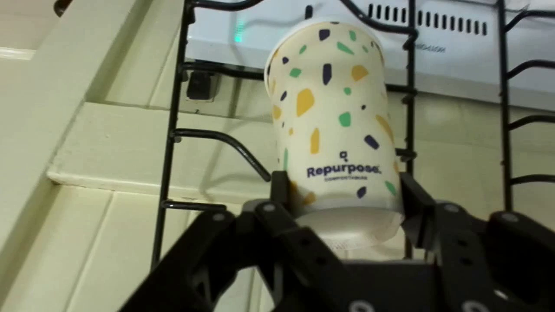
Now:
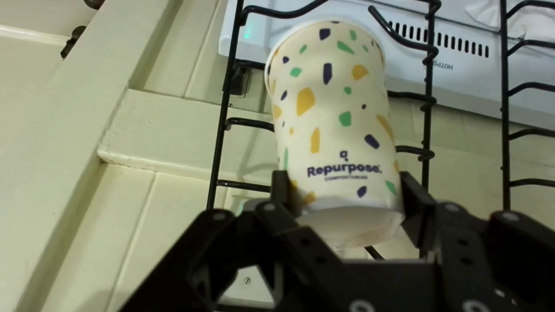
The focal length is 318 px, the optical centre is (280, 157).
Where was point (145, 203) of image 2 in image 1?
[100, 227]
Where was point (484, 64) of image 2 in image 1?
[483, 43]
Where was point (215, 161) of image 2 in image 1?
[165, 179]
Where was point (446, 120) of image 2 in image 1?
[441, 110]
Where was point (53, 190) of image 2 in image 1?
out of view
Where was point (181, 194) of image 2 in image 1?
[139, 214]
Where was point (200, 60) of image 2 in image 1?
[166, 64]
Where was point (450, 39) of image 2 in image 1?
[440, 18]
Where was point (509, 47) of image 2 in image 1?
[507, 22]
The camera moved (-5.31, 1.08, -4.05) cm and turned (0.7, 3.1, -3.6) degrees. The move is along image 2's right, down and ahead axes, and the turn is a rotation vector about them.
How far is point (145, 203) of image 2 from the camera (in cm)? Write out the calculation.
Match in image 1: (100, 227)
Lens distortion: small
Without the rotation = (100, 227) rotated by (-0.7, -3.1, 3.6) degrees = (72, 221)
Disparity in x = 72 - 145 = -73 px
Pixels from centre = 72 - 280 = -208 px
Depth = (focal length · move right - pixels from centre · move ahead) / disparity = (318 · (-5.31) - (-208) · (-4.05)) / (-73) = (-1688.58 - 842.4) / (-73) = -2530.98 / (-73) = 34.7 cm
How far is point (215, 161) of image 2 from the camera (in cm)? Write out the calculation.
Match in image 1: (165, 179)
Lens distortion: small
Without the rotation = (165, 179) rotated by (-0.7, -3.1, 3.6) degrees = (144, 175)
Disparity in x = 144 - 215 = -71 px
Pixels from centre = 144 - 280 = -136 px
Depth = (focal length · move right - pixels from centre · move ahead) / disparity = (318 · (-5.31) - (-136) · (-4.05)) / (-71) = (-1688.58 - 550.8) / (-71) = -2239.38 / (-71) = 31.5 cm
